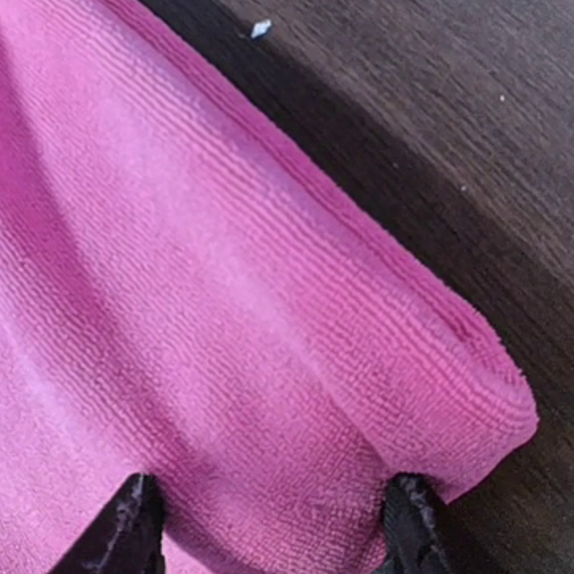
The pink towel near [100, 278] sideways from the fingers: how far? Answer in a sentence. Compared with the fingertips, the pink towel sits off to the side by 35 mm to the left.
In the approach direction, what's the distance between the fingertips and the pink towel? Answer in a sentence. The approach depth from the fingertips to the pink towel is about 28 mm.
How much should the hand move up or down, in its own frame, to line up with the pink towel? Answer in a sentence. In the tool frame, the up-or-down offset from the tool line to the pink towel is 33 mm up.
